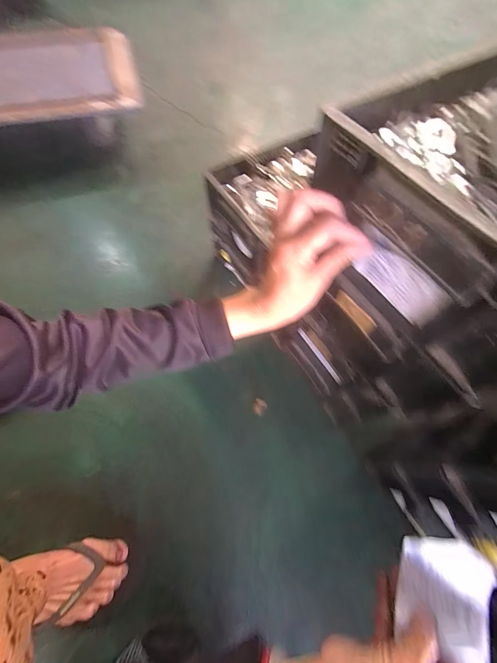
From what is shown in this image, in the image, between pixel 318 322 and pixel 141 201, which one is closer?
pixel 318 322

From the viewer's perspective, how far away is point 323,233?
0.737ft

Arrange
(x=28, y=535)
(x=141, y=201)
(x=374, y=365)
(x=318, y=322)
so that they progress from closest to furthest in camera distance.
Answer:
(x=374, y=365) → (x=318, y=322) → (x=28, y=535) → (x=141, y=201)

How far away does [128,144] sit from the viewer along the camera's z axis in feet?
2.787

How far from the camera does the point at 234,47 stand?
1074 mm

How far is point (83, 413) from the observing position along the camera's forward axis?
51.5 centimetres

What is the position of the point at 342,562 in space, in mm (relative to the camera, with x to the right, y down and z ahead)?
(154, 378, 444)

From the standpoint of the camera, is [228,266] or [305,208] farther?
[228,266]

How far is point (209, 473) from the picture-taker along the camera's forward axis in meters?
0.513

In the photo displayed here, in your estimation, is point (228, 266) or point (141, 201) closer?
point (228, 266)

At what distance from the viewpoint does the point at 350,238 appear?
229mm

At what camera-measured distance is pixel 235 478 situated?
0.511 meters

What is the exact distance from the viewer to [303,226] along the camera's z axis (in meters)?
0.231

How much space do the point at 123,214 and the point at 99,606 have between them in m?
0.797

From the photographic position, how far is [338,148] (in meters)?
0.227

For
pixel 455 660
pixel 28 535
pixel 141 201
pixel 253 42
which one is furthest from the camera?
pixel 253 42

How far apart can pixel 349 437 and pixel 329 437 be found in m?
0.036

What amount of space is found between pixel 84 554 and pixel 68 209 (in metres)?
0.791

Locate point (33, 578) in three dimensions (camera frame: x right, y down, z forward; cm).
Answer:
(-25.7, 29.5, 32.4)

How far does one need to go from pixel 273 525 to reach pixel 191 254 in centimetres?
61.4

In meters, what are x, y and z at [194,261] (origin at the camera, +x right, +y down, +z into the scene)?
(-0.138, -0.178, 0.691)

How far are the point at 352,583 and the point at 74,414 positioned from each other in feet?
1.812

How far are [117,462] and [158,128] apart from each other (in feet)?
3.274
